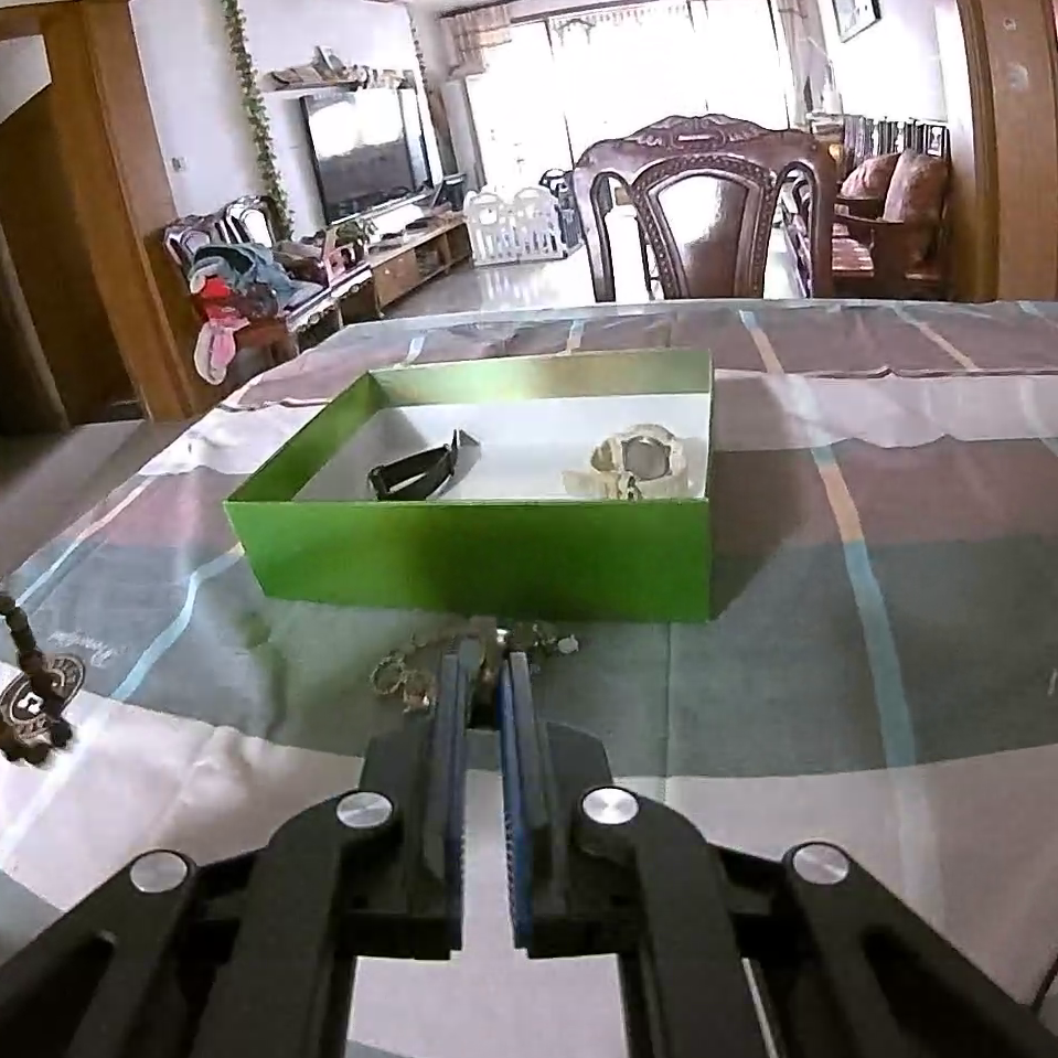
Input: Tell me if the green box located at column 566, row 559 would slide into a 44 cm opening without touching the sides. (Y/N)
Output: Y
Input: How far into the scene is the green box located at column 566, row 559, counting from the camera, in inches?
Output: 13.1 in
